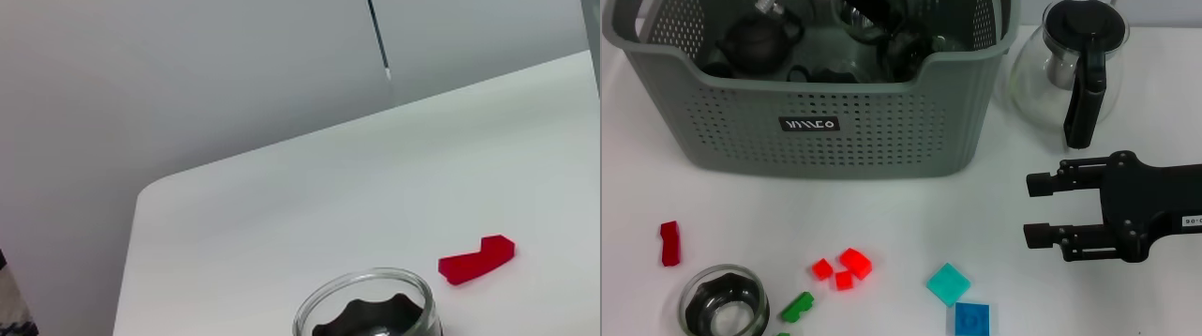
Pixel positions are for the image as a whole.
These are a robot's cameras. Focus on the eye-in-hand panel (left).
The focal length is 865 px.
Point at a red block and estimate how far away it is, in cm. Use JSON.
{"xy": [478, 259], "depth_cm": 54.3}
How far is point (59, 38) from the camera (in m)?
0.767
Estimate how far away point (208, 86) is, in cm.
80.9
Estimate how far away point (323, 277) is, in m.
0.572
